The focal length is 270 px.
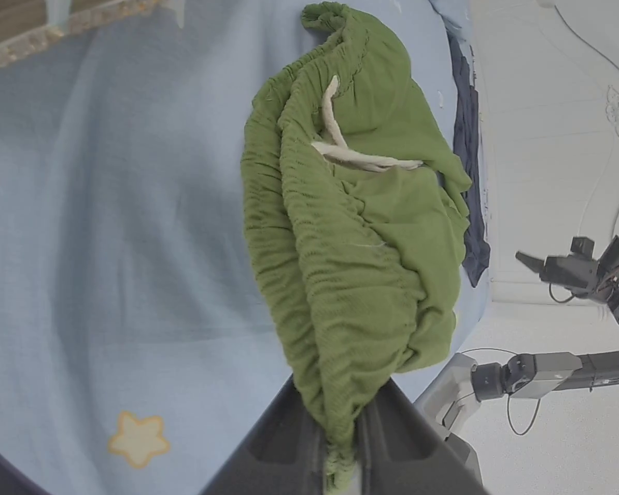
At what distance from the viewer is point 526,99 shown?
2.424 feet

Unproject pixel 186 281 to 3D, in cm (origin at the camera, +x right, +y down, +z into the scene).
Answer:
(-6.7, 1.9, 14.2)

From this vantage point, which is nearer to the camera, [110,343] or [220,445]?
[110,343]

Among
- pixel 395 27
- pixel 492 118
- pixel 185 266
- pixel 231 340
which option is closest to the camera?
pixel 185 266

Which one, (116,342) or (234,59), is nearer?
(116,342)

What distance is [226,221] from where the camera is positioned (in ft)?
0.52

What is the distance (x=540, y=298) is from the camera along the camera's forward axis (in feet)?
2.46

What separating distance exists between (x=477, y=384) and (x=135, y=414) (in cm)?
62.9

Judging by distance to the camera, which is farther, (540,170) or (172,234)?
(540,170)

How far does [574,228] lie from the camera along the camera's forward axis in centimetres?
66.2

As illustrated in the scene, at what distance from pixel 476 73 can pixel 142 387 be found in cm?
135.8

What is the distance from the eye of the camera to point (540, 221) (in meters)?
0.74

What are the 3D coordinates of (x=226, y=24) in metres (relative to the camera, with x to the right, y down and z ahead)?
(-0.059, -0.145, 0.140)

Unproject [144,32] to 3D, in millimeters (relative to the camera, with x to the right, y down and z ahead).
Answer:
(-92, -110, 105)

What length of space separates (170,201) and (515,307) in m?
1.08

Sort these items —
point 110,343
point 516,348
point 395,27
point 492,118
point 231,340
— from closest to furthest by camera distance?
point 110,343, point 231,340, point 395,27, point 516,348, point 492,118

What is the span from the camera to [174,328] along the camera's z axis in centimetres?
13.7

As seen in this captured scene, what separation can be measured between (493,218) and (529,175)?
212mm

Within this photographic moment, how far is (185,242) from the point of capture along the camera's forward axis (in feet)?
0.46

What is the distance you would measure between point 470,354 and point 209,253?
789mm

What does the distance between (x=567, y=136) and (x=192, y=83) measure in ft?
3.77

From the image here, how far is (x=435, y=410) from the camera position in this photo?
1.360 ft

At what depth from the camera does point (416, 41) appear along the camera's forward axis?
0.39m
